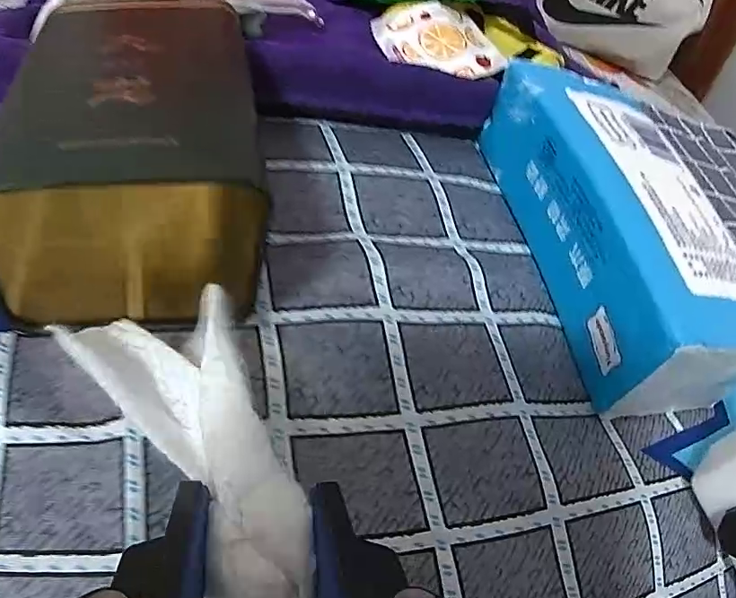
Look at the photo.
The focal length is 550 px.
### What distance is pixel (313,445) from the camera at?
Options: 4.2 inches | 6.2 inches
6.2 inches

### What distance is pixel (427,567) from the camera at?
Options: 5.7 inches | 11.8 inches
5.7 inches

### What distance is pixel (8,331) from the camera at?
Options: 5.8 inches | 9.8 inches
5.8 inches

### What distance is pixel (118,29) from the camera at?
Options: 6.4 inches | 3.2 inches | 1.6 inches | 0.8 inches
6.4 inches

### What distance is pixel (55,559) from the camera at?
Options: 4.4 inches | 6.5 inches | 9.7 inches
4.4 inches

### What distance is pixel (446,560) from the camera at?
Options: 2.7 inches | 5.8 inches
5.8 inches

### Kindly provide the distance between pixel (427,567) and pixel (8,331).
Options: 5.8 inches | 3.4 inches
5.8 inches

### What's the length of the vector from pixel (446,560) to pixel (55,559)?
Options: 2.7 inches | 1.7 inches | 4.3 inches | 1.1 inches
4.3 inches

